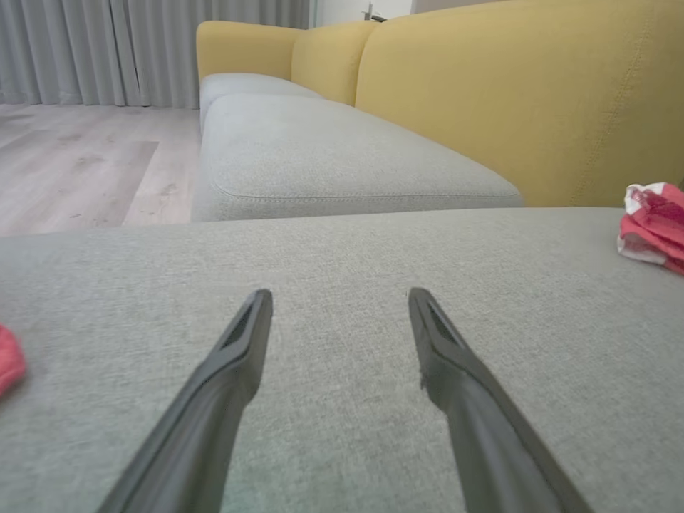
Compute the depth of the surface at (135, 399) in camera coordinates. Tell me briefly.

124 millimeters.

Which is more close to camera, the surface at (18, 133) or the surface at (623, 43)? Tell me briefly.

The surface at (623, 43) is the nearer one.

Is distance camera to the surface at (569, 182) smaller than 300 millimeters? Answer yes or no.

no

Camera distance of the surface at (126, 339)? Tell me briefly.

150 millimeters or so.

